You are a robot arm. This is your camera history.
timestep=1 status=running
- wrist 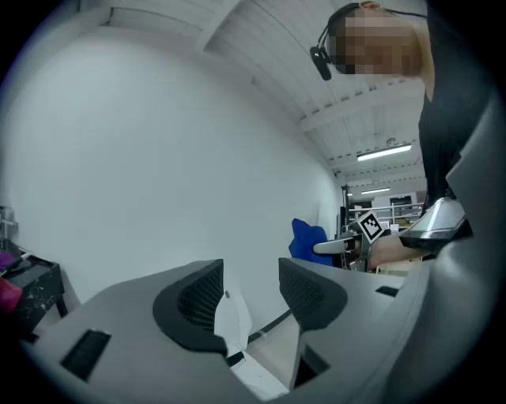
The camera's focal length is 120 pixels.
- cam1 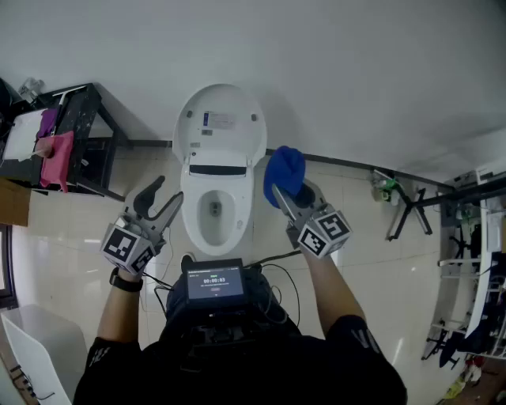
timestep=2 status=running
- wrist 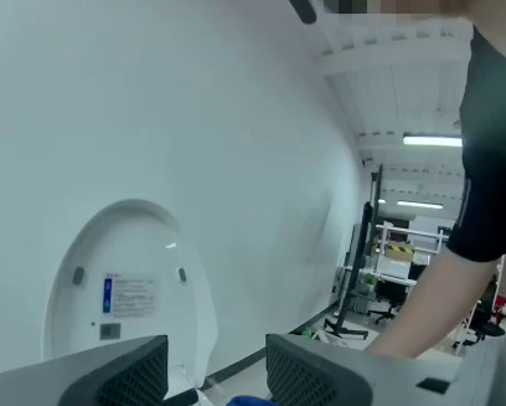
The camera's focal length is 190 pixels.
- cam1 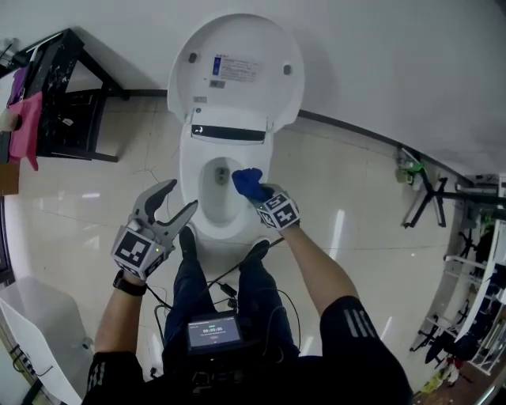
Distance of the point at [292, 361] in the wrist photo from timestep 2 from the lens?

Depth: 3.0 inches.

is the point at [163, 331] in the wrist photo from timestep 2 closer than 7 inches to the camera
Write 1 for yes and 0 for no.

0

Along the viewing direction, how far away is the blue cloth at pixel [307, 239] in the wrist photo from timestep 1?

Around 10.3 inches.

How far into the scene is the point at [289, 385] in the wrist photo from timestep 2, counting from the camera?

Close to 2.9 inches.

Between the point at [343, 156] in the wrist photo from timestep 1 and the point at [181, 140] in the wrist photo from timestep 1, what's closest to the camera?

That's the point at [181, 140] in the wrist photo from timestep 1.

